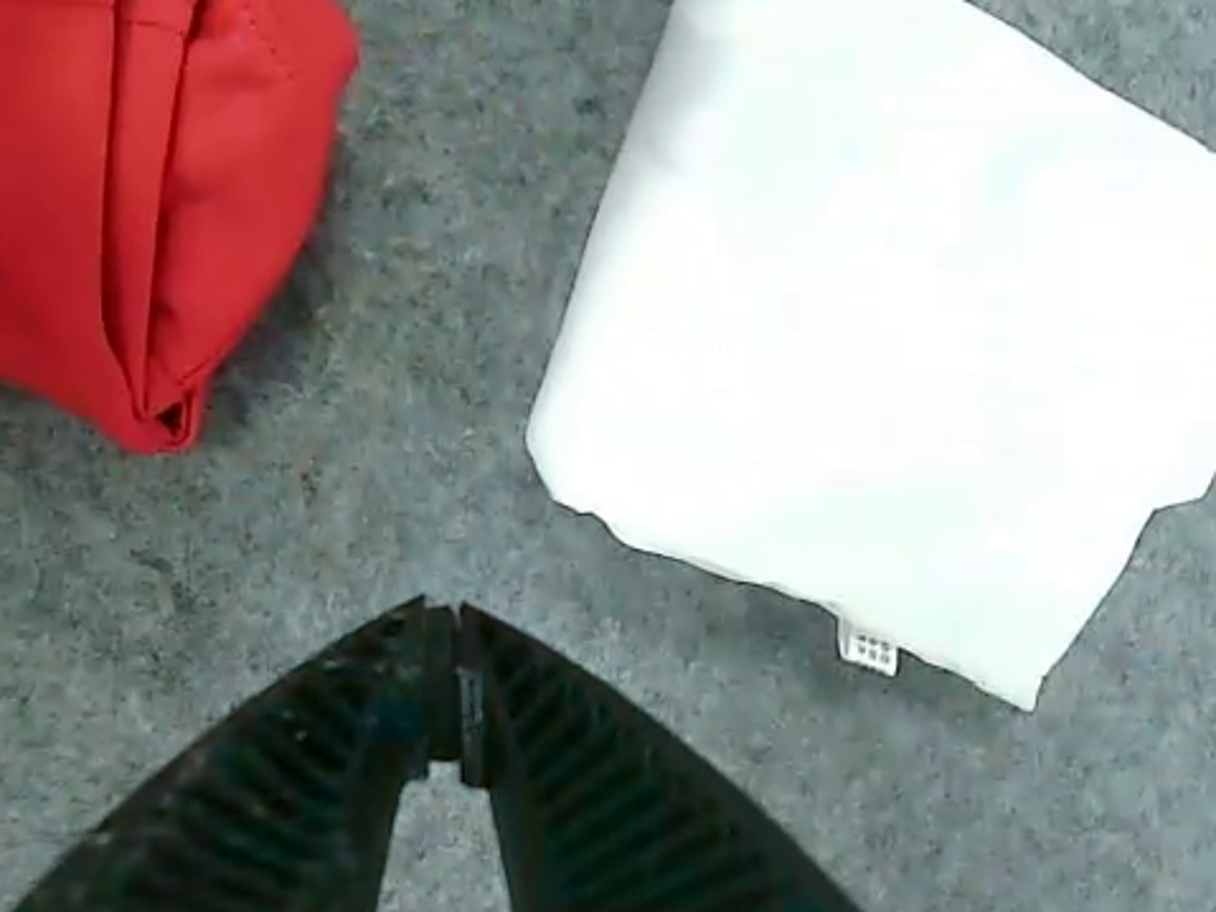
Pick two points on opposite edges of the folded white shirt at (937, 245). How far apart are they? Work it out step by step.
Physical span: about 13.7 cm
Endpoints: (792, 596), (1024, 36)
Span in pixels = sqrt((1024 - 792)^2 + (596 - 36)^2) = 606 px
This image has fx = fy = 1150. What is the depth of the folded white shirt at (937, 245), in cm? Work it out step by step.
Distance from the camera = focal length * physical span / span in pixels = 1150 * 13.7 / 606 = 26.0 cm
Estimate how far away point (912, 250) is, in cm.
25.5
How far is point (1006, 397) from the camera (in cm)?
26.4
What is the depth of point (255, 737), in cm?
10.8
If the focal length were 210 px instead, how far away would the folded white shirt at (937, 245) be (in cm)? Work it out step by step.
Distance from the camera = focal length * physical span / span in pixels = 210 * 13.7 / 606 = 4.7 cm
